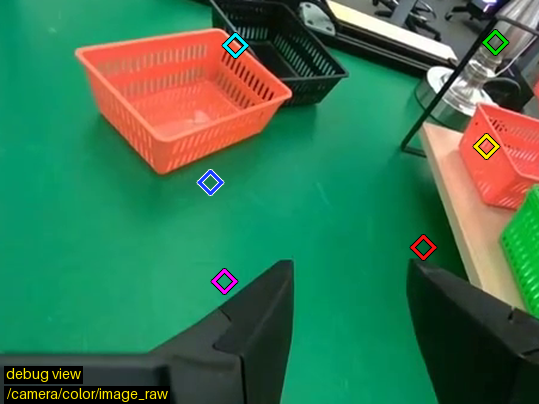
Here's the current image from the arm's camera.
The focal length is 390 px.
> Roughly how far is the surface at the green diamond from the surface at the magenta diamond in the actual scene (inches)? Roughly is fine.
Roughly 18 inches in a straight line.
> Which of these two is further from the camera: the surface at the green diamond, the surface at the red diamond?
It's the surface at the green diamond.
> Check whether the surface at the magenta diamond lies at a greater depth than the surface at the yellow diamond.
no
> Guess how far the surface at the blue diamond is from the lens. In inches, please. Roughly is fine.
About 14 inches.
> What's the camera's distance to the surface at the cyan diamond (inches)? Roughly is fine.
Its depth is about 16 inches.
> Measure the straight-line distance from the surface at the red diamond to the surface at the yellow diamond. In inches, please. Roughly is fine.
Roughly 5 inches in a straight line.
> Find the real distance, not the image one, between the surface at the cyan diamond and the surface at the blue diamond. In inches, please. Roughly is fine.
Around 6 inches.
